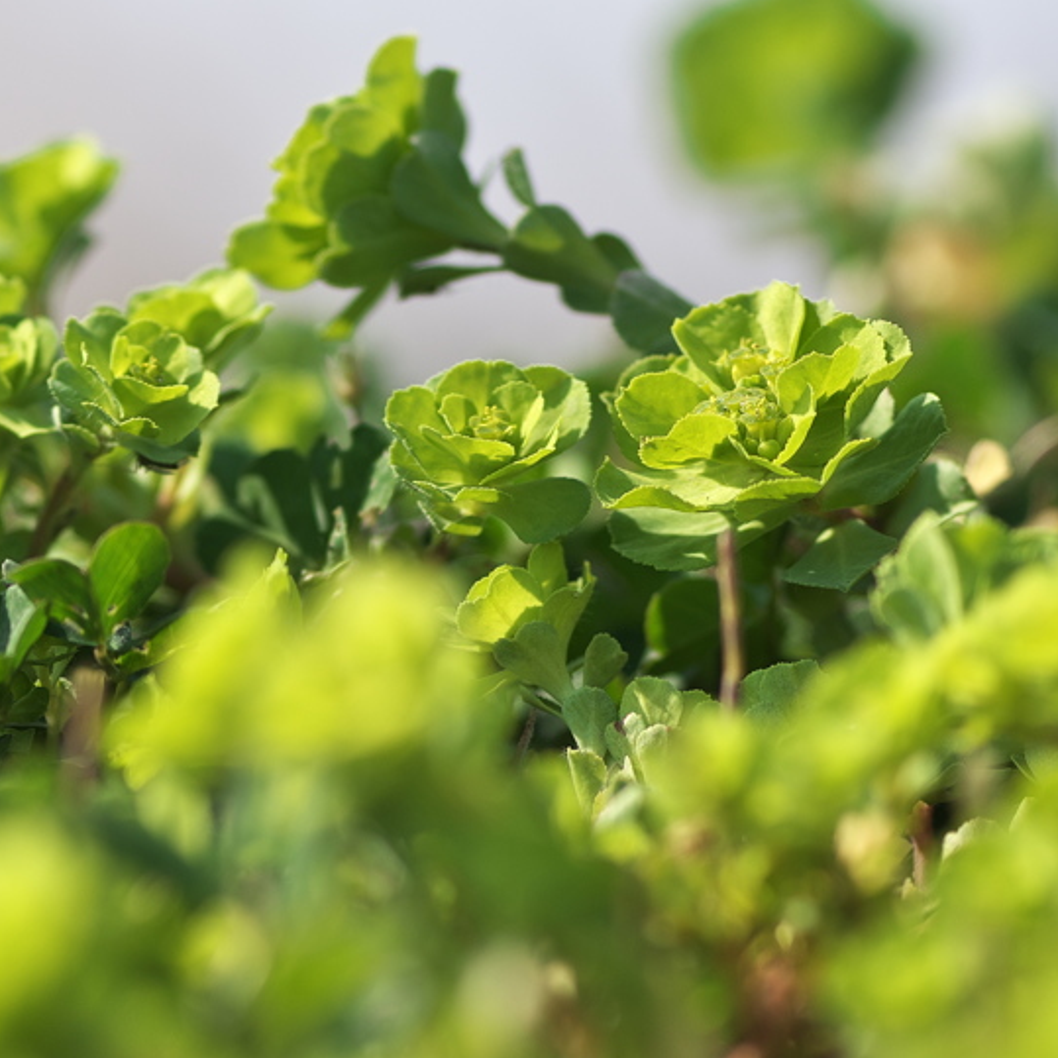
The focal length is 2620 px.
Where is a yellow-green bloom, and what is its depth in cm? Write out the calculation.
Pixel: (770, 413)
Opposite edges: (621, 432), (931, 397)
Size in pixels = √((931 - 621)² + (432 - 397)²) = 312 px
True size ≈ 2.8 cm
Depth = focal length · true size / size in pixels = 2620 · 2.8 / 312 = 23.5 cm
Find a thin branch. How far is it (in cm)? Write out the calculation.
Pixel: (731, 615)
Opposite edges: (731, 523), (733, 705)
Size in pixels = √((733 - 731)² + (705 - 523)²) = 182 px
True size ≈ 1.7 cm
Depth = focal length · true size / size in pixels = 2620 · 1.7 / 182 = 24.5 cm
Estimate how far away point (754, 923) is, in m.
0.195
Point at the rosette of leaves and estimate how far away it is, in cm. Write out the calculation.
Pixel: (424, 212)
Opposite edges: (275, 163), (686, 305)
Size in pixels = √((686 - 275)² + (305 - 163)²) = 435 px
True size ≈ 4.5 cm
Depth = focal length · true size / size in pixels = 2620 · 4.5 / 435 = 27.1 cm
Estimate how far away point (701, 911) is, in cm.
19.5
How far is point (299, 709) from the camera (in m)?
0.169
